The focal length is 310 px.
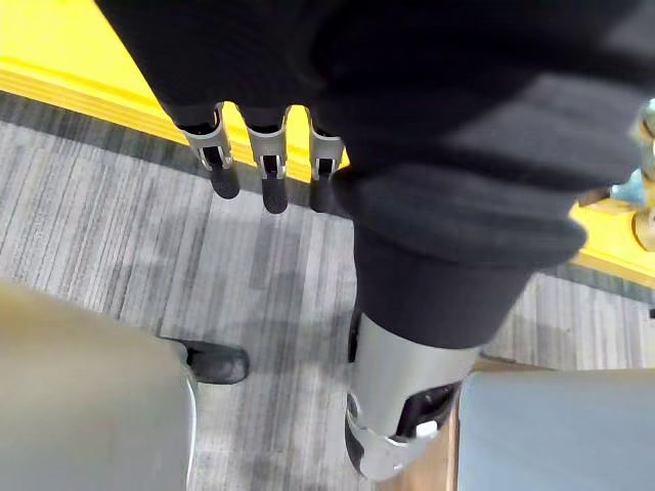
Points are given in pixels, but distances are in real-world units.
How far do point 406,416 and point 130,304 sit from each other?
0.61 m

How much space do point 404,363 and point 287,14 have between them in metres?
0.08

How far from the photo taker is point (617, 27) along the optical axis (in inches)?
1.47

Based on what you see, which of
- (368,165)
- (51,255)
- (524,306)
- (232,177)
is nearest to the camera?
(368,165)

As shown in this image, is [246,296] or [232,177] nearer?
[232,177]

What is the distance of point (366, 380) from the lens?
10.2 cm

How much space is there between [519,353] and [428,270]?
2.782 feet

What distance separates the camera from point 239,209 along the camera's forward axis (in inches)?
24.76

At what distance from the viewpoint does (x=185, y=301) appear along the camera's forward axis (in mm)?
579

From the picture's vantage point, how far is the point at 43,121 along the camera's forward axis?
1.889ft

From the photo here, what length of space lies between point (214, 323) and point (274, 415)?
0.21 metres

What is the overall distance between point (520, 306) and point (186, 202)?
818 millimetres

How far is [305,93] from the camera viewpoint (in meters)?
0.07

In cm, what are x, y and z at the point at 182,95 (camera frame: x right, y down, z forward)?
(-3.6, -3.8, 7.2)

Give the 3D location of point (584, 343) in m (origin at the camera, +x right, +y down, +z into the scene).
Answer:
(0.693, 0.240, 0.857)

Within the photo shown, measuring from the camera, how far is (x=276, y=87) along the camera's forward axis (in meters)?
0.07

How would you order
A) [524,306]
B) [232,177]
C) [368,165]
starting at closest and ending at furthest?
1. [368,165]
2. [232,177]
3. [524,306]

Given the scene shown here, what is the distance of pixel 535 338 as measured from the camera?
790 mm

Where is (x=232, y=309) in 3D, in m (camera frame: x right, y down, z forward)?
(-0.198, 0.102, 0.593)

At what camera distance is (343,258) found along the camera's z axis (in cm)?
68.4

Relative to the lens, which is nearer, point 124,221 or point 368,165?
point 368,165

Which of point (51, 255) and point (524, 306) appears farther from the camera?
point (524, 306)

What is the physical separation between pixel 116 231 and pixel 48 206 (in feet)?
0.40
